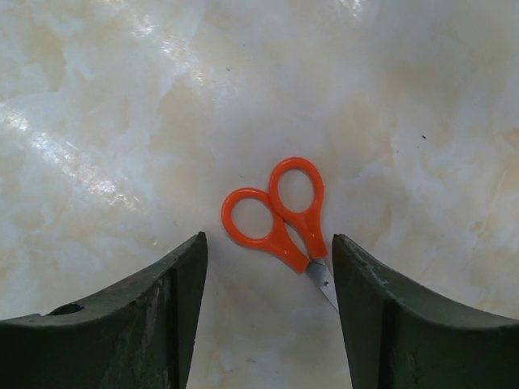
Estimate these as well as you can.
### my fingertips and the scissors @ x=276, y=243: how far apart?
0.6 cm

